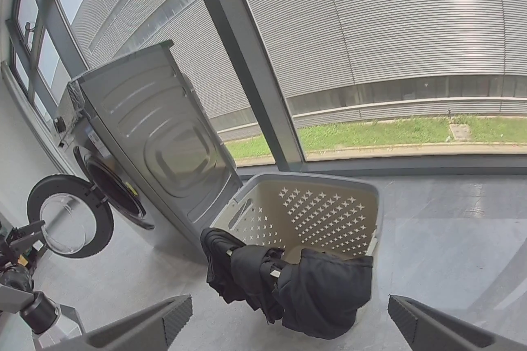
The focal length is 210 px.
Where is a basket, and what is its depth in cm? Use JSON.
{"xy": [305, 219], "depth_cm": 66.1}
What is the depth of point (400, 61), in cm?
63.6
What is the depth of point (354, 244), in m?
0.618
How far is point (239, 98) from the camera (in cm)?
95.7
